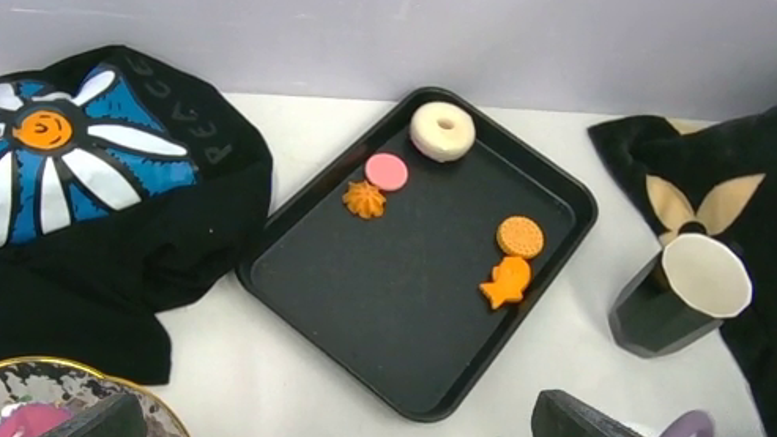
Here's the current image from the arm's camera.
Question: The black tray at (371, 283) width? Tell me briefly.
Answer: About 0.24 meters.

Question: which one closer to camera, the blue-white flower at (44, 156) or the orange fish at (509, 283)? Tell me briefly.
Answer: Going with the blue-white flower.

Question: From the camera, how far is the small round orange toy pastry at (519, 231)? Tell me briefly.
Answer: Depth: 0.69 meters.

